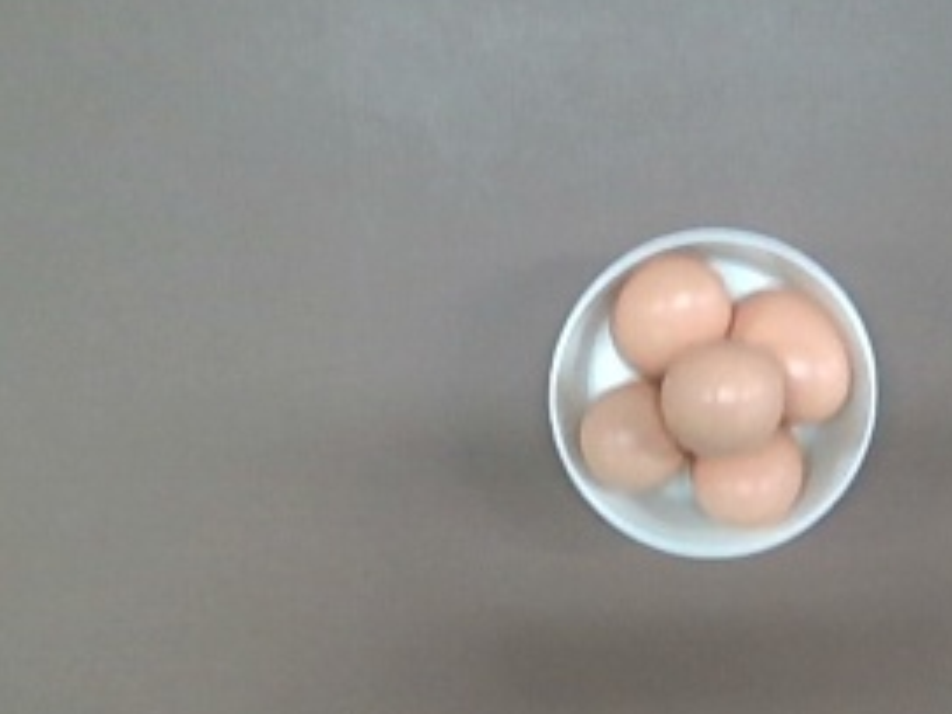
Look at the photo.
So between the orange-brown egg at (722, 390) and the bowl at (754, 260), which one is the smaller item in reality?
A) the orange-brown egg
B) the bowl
A
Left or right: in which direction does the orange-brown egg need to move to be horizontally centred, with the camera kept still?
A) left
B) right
A
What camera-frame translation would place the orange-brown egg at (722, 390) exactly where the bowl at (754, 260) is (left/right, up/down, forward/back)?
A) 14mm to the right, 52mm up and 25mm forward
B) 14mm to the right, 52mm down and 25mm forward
A
